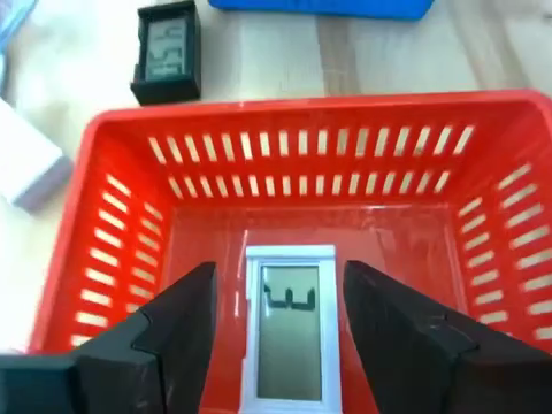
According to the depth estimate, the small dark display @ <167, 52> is 20.0 centimeters from the camera.
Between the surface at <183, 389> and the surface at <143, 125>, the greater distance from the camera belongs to the surface at <143, 125>.
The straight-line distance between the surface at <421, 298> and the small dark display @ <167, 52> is 18.2 centimeters.
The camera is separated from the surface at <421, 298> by 8.1 centimeters.
